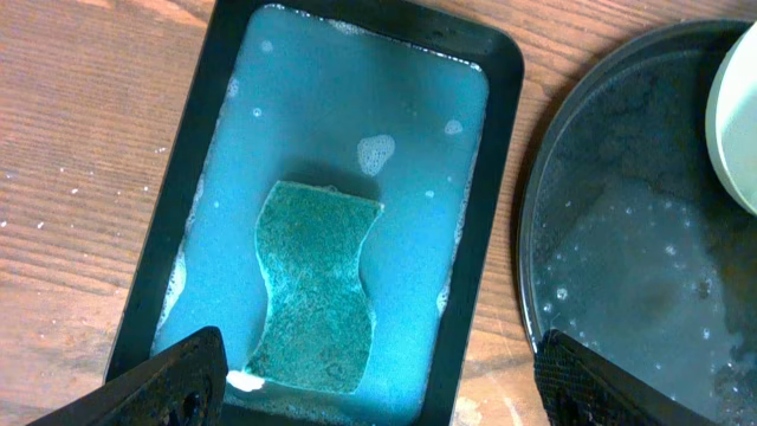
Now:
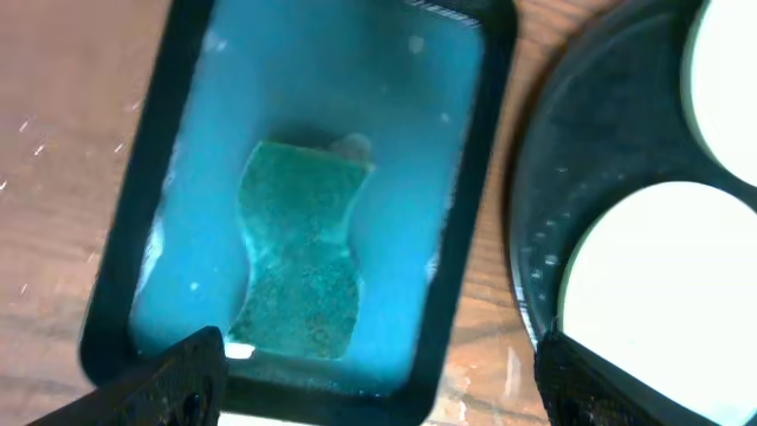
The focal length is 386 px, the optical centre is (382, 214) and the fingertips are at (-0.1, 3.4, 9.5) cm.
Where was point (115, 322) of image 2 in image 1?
[138, 351]
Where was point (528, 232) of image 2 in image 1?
[536, 263]
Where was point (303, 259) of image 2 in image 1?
[318, 294]
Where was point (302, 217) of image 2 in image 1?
[316, 253]
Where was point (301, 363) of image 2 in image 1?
[315, 397]
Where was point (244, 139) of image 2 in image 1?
[262, 180]
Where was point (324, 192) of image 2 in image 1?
[337, 229]
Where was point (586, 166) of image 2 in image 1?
[592, 199]
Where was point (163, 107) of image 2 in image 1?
[191, 150]
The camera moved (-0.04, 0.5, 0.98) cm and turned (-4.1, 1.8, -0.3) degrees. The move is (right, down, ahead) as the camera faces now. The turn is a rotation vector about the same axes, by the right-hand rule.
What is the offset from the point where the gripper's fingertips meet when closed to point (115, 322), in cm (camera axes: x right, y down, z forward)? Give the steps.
Same point in image 1: (138, 351)
Lens distortion: small, but the parallax is too slight for a reliable depth
Depth ≈ 21.1 cm
Right of the camera ≈ -14.8 cm
Down from the camera ≈ 6.0 cm
From the fingertips = (right, down, depth) - fingertips = (-14.8, 6.0, 21.1) - (-0.1, 3.4, 9.5) = (-14.7, 2.6, 11.6) cm
Between the fingers? no
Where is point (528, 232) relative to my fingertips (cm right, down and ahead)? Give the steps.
Same point in image 1: (536, 263)
Lens distortion: small
Without the rotation = (536, 263) rotated by (4.1, -1.8, 0.3) degrees = (521, 235)
Disparity in x = 521 - 528 = -7 px, too small to triangulate
Depth ≈ 26.4 cm
Right of the camera = (x - centre x) * depth / focal length = (528 - 382) * 26.4 / 386 = 10.0 cm
Down from the camera = (y - centre y) * depth / focal length = (232 - 214) * 26.4 / 386 = 1.2 cm
From the fingertips = (right, down, depth) - fingertips = (10.0, 1.2, 26.4) - (-0.1, 3.4, 9.5) = (10.1, -2.2, 16.9) cm
Between the fingers? no
